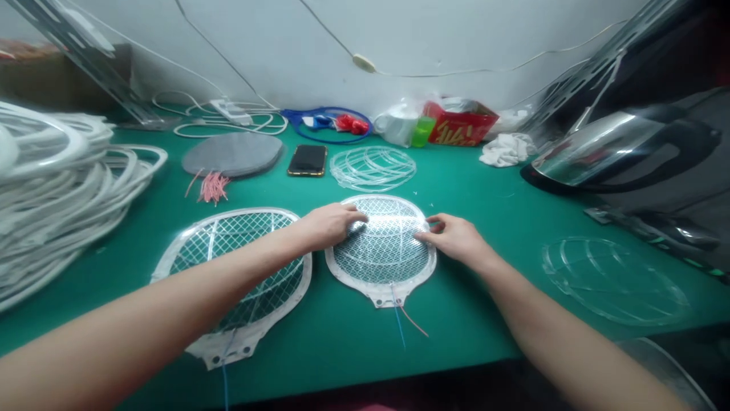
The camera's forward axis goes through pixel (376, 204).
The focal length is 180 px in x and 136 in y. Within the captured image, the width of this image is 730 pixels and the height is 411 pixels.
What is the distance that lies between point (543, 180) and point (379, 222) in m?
0.48

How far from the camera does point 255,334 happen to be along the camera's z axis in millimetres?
192

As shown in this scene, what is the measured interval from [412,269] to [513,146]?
23.31 inches

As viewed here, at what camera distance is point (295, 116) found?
56.2 cm

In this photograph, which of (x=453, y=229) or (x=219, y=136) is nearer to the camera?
(x=453, y=229)

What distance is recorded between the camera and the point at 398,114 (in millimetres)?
476

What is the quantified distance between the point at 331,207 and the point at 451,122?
0.52m

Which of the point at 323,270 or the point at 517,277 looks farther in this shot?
the point at 323,270

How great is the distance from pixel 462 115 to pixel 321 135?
415mm

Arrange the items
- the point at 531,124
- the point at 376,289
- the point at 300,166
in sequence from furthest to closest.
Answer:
the point at 300,166
the point at 531,124
the point at 376,289

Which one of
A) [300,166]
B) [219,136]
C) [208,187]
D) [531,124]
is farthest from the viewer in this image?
[300,166]

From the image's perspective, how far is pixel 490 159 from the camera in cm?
53.3

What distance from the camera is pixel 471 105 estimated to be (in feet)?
1.77

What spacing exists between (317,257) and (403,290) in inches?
5.31

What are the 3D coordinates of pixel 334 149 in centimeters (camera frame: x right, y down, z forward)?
(-10.8, -19.0, 46.7)

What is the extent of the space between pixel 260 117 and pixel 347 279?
0.75m

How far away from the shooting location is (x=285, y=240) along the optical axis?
189 millimetres

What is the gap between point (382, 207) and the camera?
0.35 meters

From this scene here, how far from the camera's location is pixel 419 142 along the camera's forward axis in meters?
0.54

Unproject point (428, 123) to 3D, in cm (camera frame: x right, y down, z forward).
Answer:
(14.9, -30.7, 51.3)

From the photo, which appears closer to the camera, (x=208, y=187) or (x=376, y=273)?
(x=376, y=273)

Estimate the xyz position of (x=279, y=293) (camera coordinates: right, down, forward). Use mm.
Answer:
(-120, 147, 223)

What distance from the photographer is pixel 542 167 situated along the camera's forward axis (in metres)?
0.48
